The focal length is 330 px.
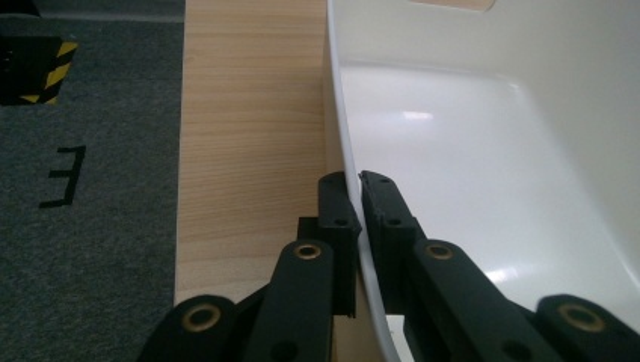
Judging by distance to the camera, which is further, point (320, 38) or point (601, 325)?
point (320, 38)

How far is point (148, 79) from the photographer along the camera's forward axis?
3.651ft

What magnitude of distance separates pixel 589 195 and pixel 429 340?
210mm

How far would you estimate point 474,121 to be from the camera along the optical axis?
240 millimetres

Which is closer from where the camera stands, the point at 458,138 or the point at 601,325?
the point at 601,325

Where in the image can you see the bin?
(343, 128)

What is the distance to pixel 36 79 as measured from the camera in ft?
3.40

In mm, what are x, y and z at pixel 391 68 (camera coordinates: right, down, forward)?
(58, -91, 265)

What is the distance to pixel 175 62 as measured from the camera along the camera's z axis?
46.48 inches

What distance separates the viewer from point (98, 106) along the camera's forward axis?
1.01 m

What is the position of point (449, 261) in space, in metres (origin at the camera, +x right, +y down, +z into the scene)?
(0.026, 0.017, 0.067)

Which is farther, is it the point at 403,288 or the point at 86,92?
the point at 86,92

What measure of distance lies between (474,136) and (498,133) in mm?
20

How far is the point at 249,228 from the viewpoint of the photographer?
17.9 cm

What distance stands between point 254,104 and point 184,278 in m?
0.13

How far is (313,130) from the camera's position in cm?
22.9

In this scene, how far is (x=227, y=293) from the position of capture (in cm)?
15.8

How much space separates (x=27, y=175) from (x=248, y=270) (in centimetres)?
99.6
